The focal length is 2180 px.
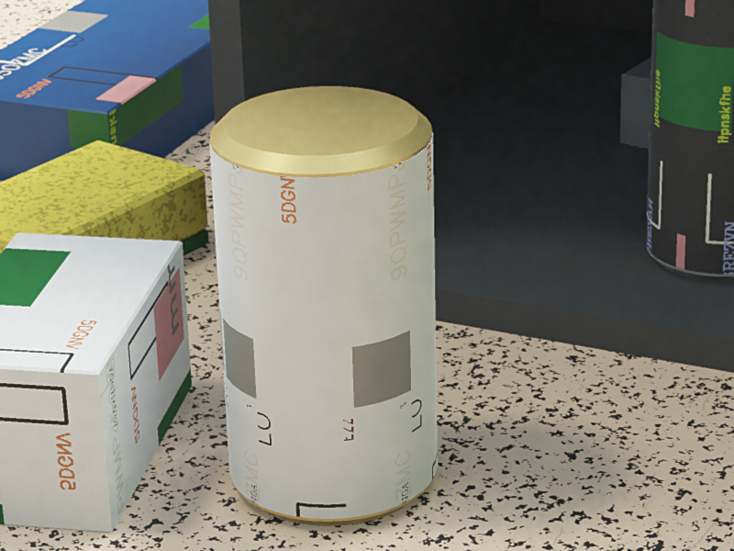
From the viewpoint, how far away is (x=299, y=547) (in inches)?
25.99

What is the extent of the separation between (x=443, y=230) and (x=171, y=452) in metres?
0.174

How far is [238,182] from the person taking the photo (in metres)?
0.630

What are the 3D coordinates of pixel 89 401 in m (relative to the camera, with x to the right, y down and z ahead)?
(-0.083, 0.038, 0.651)

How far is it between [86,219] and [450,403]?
0.164 meters

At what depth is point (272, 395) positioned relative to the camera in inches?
25.68

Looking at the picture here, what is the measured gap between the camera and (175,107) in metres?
0.956

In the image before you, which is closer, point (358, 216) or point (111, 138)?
point (358, 216)

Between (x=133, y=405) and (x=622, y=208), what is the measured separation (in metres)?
0.253

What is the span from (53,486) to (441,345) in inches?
6.78

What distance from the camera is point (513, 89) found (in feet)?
3.229

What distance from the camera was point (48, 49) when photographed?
3.198 feet

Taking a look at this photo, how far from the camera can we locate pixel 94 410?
0.652 metres

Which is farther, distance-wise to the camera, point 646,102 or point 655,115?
point 646,102

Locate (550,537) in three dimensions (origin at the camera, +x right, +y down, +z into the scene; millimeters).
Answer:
(56, 79, 662)

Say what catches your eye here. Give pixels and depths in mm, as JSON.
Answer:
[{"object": "box", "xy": [86, 373], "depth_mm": 648}]

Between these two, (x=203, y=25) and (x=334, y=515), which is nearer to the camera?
(x=334, y=515)

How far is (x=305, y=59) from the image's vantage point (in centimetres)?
83.8
